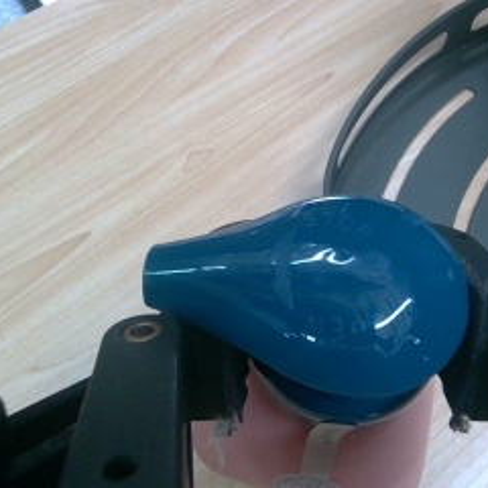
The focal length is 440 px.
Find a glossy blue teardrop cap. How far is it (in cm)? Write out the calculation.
Location: (312, 285)
Opposite edges: (219, 230), (457, 349)
Size in the image = sqrt((457 - 219)**2 + (349 - 230)**2) = 266 px
Real size ~ 4.8 cm
Distance from the camera = focal length * real size / size in the image = 440 * 4.8 / 266 = 7.9 cm
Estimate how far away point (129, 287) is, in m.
0.230
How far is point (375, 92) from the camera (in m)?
0.231
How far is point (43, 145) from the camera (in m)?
0.272
